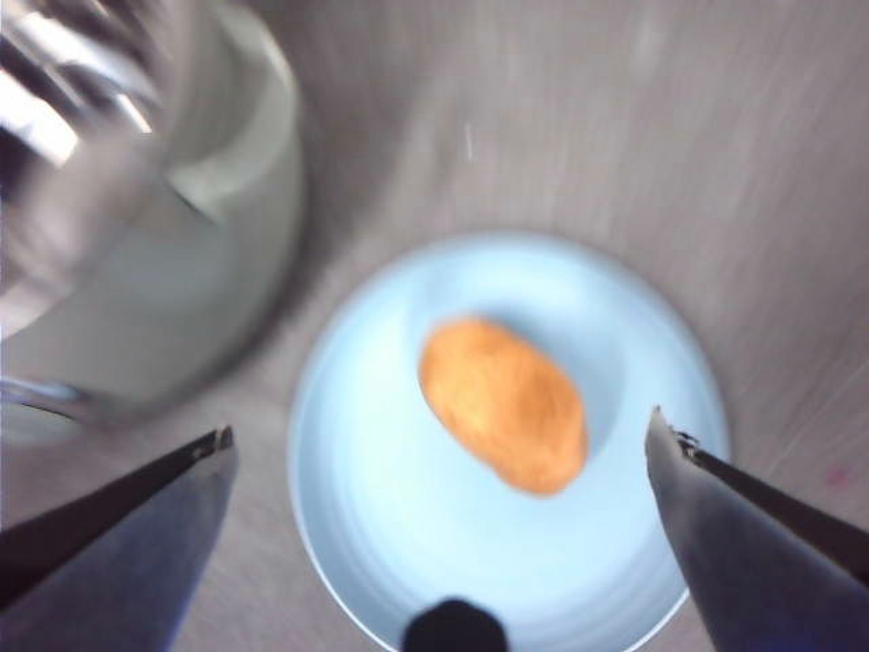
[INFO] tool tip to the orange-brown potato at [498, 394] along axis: 4.4 in.
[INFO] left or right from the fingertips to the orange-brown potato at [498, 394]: Right.
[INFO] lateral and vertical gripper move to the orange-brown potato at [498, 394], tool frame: Right: 0.9 in, down: 1.8 in.
